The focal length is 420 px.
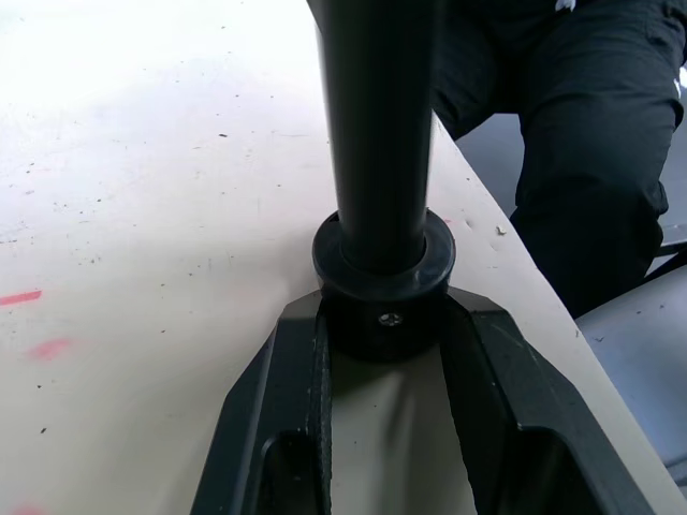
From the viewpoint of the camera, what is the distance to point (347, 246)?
7.8 centimetres

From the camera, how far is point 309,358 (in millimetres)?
67

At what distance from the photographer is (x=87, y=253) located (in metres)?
0.112

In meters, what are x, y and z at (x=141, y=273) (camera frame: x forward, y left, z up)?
(0.108, 0.052, -0.005)

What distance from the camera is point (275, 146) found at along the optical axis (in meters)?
0.139

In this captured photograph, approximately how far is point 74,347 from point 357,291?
0.227ft

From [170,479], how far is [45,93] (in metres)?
0.149

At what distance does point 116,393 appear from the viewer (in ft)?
0.295

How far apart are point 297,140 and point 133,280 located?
68mm

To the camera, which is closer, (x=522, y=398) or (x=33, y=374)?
(x=522, y=398)

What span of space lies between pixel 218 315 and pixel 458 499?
6.4 cm

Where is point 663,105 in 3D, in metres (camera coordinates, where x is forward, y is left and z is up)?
(0.443, -0.339, 0.157)

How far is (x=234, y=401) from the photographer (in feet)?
0.213

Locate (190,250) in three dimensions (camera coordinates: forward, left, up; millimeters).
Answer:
(112, 40, 1)

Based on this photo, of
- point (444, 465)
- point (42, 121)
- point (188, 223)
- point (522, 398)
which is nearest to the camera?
point (522, 398)

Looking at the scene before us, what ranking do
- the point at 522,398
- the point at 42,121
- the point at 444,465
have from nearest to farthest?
the point at 522,398 → the point at 444,465 → the point at 42,121

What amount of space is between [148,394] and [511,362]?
7.3cm

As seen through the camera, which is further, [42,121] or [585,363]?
[42,121]

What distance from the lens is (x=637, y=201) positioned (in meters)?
0.389

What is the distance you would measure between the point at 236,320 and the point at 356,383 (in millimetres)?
32

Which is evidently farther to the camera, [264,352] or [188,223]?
[188,223]

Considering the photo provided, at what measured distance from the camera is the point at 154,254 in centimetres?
11.1

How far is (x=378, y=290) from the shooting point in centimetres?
7.6
